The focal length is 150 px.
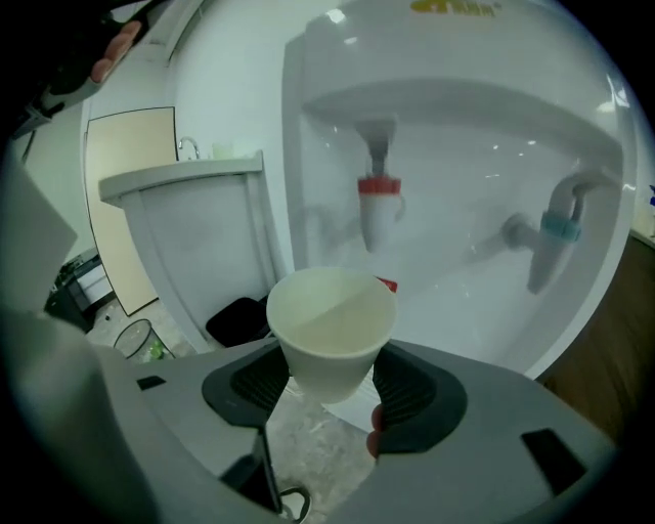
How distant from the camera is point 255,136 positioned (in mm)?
454

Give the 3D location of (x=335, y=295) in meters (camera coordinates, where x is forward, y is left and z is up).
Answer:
(0.098, -0.004, -0.022)

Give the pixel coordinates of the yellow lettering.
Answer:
(455,7)

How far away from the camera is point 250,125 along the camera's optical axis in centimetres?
44.4

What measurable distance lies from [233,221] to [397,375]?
0.60m

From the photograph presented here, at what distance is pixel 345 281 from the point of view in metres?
0.10

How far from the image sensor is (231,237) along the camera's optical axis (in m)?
0.50

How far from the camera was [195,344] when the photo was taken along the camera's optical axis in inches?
16.31

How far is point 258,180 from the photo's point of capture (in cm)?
51.3

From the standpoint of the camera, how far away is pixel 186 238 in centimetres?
36.8

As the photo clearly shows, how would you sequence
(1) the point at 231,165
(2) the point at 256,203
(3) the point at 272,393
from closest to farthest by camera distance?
(3) the point at 272,393, (1) the point at 231,165, (2) the point at 256,203

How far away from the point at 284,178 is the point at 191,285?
46.4cm

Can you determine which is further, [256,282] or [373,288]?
[256,282]

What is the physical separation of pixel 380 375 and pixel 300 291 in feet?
0.23

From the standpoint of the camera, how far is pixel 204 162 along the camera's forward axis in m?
0.32

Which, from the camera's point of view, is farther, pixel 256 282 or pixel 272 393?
pixel 256 282

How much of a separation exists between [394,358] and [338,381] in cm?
3.1

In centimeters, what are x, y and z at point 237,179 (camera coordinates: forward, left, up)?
(45.9, 31.8, 28.4)
